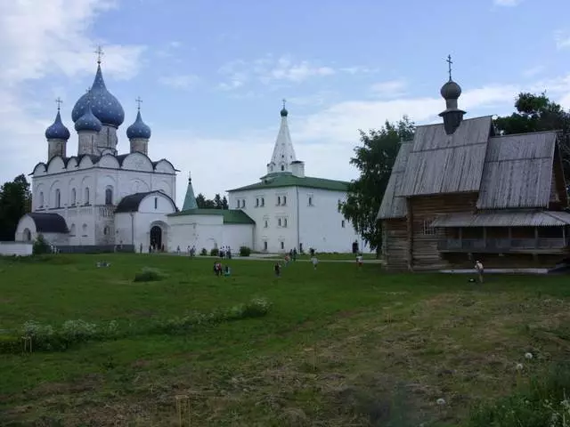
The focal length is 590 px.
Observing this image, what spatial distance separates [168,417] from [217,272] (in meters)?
19.6

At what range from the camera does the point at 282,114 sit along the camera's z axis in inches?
2569

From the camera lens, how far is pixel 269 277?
2766 centimetres

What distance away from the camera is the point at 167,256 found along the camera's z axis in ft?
148

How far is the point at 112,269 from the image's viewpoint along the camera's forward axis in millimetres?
31594

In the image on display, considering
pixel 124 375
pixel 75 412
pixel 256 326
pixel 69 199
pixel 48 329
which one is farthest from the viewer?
pixel 69 199

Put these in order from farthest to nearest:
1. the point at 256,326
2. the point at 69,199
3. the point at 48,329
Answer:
the point at 69,199 > the point at 256,326 > the point at 48,329

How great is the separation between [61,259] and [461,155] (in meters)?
25.2

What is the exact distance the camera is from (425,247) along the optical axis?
2834 centimetres

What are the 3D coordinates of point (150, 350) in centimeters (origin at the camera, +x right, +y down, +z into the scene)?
(-294, 301, 1293)

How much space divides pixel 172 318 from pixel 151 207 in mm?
43778

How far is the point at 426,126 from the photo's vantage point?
99.5ft

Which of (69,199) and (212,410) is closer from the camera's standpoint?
(212,410)

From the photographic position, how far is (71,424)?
8.53 m

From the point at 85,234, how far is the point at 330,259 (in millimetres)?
29196

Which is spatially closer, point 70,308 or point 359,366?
point 359,366

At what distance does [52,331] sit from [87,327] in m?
0.83

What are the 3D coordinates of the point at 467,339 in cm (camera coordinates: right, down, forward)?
(410, 284, 1329)

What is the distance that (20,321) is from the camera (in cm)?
1535

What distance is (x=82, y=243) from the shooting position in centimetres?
6000

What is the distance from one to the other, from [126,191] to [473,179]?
43.7 meters

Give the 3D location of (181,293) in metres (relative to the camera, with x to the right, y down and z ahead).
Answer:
(-3.80, 2.92, 21.59)
